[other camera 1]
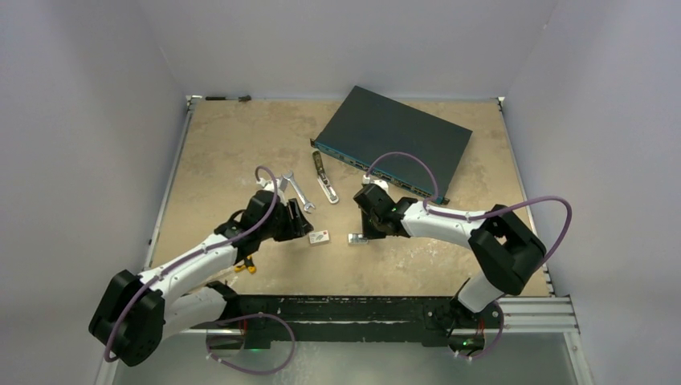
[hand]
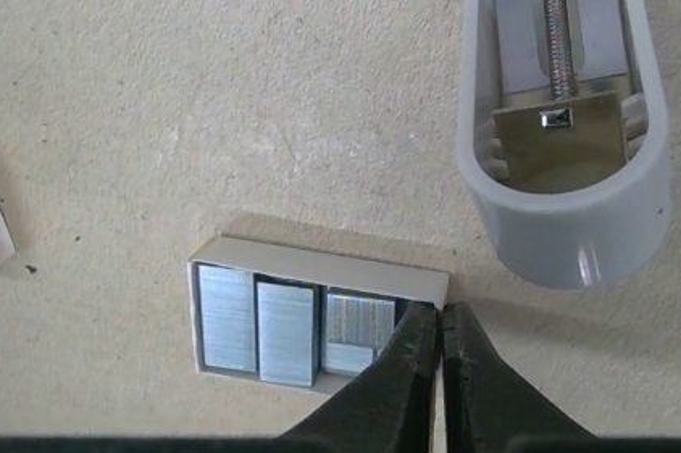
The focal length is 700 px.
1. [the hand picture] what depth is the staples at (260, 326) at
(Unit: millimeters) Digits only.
154
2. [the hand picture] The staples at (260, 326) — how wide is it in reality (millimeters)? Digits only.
14
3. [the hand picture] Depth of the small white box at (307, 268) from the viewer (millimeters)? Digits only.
153
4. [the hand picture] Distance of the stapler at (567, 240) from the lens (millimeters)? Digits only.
70
